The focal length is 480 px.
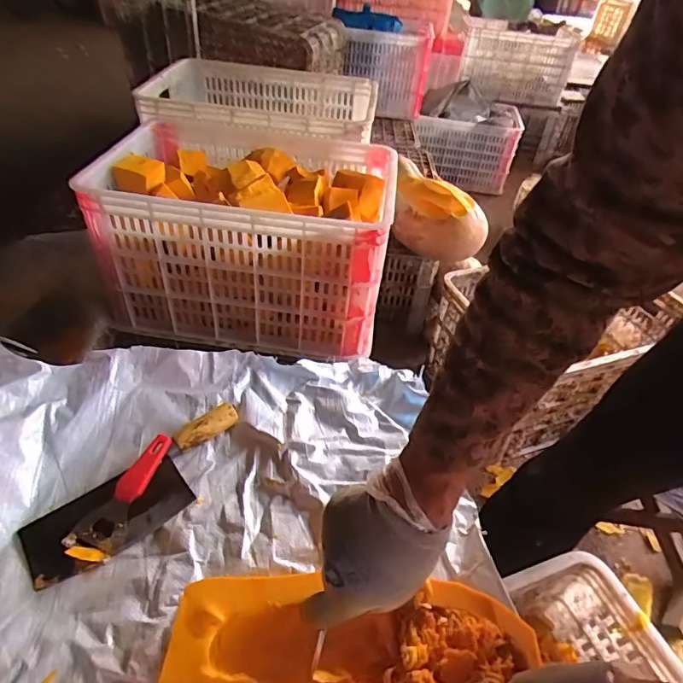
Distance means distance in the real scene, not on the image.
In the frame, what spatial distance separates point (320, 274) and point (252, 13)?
1117mm

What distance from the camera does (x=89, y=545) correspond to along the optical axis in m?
0.506

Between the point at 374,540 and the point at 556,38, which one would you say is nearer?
the point at 374,540

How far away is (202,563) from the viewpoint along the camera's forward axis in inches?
19.61

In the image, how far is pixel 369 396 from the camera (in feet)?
2.352

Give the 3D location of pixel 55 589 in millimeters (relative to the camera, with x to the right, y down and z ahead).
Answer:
(-288, 250, 481)

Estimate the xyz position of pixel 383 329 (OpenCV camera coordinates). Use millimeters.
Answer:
(117, -32, 1320)

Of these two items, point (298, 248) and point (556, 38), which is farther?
point (556, 38)

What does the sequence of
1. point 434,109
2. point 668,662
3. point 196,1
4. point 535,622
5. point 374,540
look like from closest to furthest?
point 374,540
point 668,662
point 535,622
point 196,1
point 434,109

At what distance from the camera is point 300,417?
0.644 m

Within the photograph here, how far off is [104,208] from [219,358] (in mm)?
292

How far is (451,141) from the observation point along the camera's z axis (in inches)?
82.96

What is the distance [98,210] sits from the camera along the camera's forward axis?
2.397 feet

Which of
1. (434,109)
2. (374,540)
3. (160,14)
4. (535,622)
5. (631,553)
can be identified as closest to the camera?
(374,540)

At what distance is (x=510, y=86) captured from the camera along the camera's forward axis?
232.9 centimetres

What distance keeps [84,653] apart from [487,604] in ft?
1.184

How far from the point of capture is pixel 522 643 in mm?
395

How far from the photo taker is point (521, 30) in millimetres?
2307

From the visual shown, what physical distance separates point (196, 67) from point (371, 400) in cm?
89.5

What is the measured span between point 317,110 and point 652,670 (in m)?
1.291

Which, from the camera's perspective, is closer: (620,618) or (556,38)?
(620,618)

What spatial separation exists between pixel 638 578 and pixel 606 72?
1002 millimetres

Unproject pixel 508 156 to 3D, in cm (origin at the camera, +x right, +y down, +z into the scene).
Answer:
(75.5, -83.6, 216.1)
